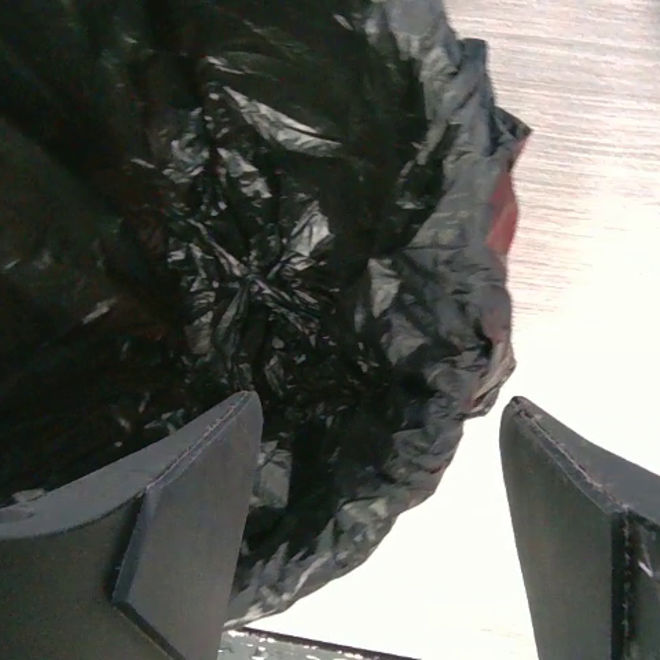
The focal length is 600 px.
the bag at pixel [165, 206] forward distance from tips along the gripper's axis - 21.2cm.
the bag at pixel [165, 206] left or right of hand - Left.
